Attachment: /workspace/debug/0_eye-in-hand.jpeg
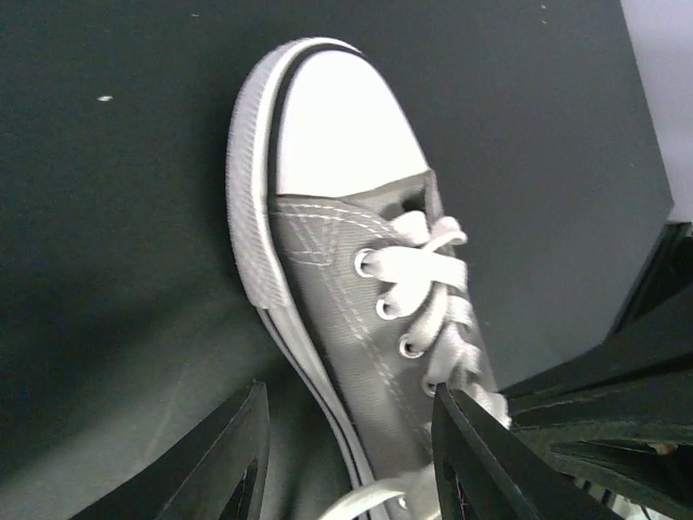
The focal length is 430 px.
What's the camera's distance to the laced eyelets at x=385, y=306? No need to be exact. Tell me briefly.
Close to 0.14 m.
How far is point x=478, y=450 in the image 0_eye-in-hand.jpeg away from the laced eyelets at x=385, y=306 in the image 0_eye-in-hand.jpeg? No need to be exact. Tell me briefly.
Estimated: 0.07 m.
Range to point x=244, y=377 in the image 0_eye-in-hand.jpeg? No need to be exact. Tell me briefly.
0.15 m or so.
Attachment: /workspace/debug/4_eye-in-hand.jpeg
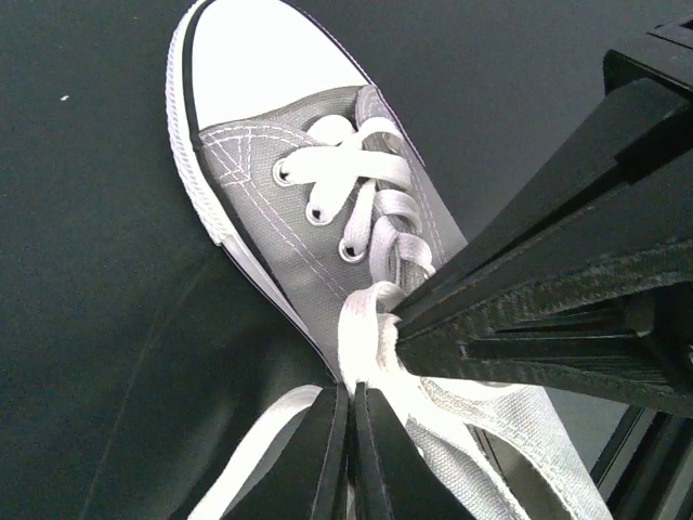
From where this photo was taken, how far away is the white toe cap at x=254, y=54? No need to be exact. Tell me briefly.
0.15 m from the camera.
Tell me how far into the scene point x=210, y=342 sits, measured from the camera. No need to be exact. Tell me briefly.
0.16 m from the camera.
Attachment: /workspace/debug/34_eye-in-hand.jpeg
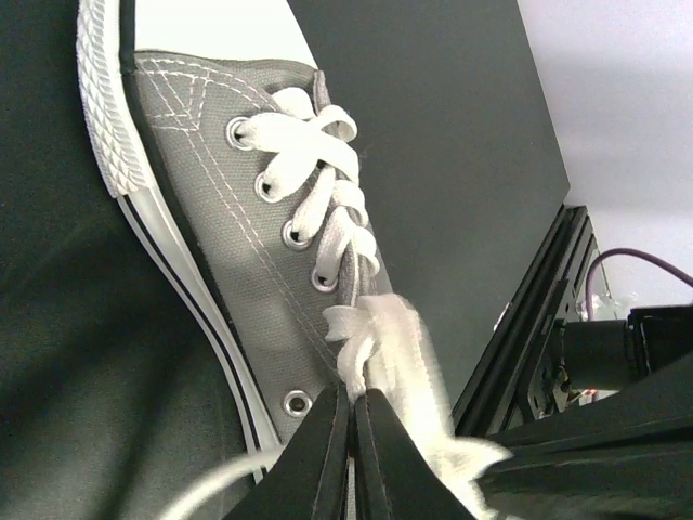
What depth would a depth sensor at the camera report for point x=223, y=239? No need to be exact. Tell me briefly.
Point x=223, y=239 sits about 0.12 m away.
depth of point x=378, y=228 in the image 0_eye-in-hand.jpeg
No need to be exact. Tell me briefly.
Its depth is about 0.13 m.
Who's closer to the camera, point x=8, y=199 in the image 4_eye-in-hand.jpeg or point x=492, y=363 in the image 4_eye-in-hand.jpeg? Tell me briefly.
Point x=492, y=363 in the image 4_eye-in-hand.jpeg is in front.
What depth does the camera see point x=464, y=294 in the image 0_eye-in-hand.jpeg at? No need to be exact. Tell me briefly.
Depth: 0.15 m.
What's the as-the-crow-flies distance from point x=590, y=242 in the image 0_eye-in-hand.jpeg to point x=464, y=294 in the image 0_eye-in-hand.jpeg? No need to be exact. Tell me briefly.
I get 0.26 m.
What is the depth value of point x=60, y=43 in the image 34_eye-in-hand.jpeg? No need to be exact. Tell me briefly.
0.13 m.
